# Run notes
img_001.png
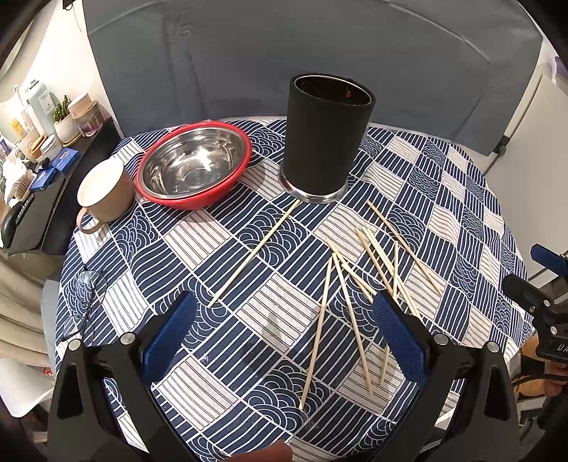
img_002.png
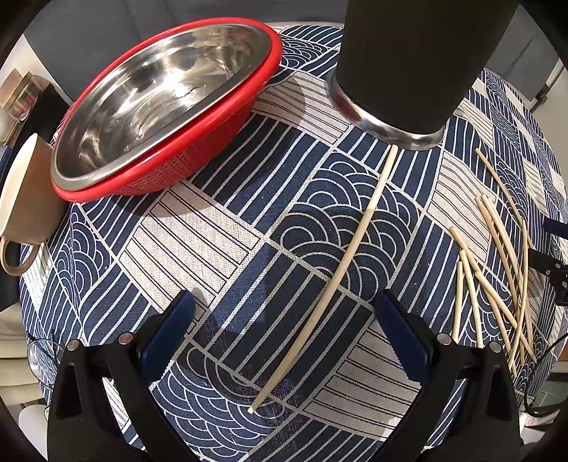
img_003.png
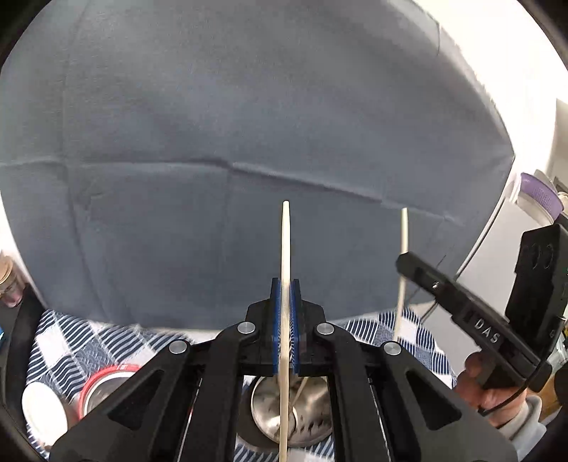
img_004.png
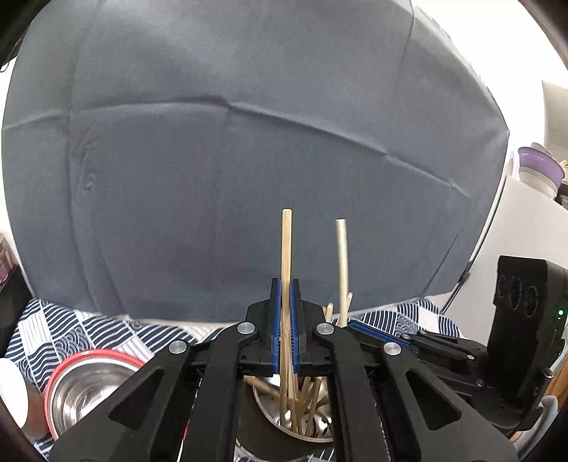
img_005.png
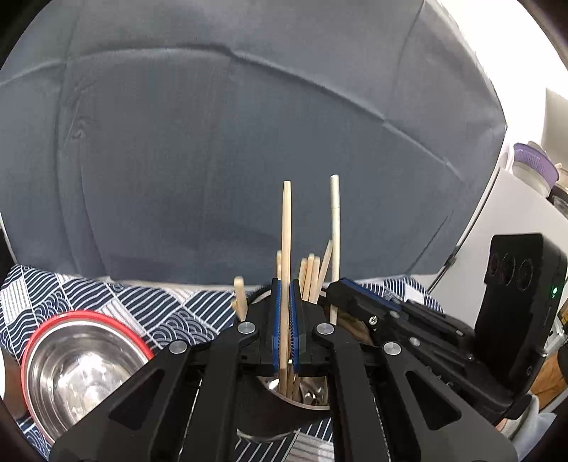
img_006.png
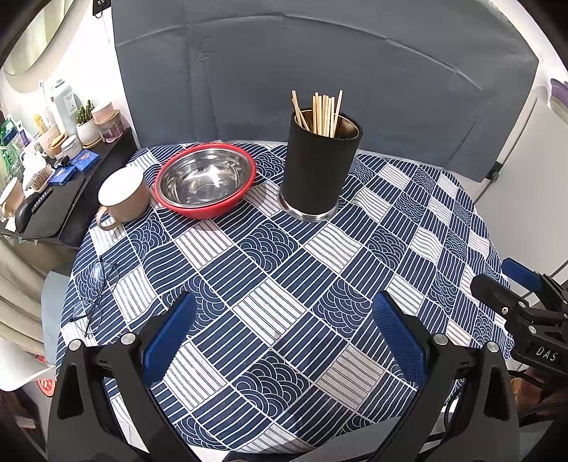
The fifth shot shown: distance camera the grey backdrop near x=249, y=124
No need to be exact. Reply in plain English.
It's roughly 8 inches from the lens.
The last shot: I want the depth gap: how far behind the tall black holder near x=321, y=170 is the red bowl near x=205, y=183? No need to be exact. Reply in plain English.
I'd say 4 inches.
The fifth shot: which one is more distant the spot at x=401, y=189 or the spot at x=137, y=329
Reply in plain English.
The spot at x=401, y=189, by depth.
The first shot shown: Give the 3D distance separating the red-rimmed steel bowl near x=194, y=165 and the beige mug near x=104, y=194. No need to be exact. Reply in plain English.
Straight line: 6 inches.
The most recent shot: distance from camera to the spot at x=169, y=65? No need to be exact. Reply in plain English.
The camera is 13 inches from the spot at x=169, y=65.
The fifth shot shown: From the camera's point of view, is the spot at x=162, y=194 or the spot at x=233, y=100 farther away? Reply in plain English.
I'd go with the spot at x=162, y=194.
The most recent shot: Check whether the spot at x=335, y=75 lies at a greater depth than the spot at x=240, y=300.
yep
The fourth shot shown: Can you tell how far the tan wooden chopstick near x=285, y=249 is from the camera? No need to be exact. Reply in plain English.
It's 5 inches away.
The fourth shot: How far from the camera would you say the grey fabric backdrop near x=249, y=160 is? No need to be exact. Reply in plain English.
Maybe 9 inches.
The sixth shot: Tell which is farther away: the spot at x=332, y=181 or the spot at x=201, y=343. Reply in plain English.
The spot at x=332, y=181 is further.
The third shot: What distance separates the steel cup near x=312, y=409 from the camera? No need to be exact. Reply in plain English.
Approximately 8 inches.
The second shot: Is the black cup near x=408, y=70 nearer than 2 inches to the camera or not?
nope
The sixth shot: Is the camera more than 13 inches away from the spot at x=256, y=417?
nope
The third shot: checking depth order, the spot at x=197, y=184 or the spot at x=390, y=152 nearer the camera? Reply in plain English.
The spot at x=197, y=184 is nearer the lens.
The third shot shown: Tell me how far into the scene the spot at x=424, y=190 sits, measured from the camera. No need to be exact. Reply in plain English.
It's 12 inches away.
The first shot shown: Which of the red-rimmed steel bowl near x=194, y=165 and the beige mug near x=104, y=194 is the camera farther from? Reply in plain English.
It's the red-rimmed steel bowl.
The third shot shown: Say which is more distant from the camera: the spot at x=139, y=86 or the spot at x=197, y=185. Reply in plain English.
That would be the spot at x=197, y=185.
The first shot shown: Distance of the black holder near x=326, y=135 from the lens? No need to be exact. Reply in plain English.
Around 9 inches.
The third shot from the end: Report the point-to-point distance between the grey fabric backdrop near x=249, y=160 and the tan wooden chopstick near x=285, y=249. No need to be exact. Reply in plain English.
Estimated: 5 inches.
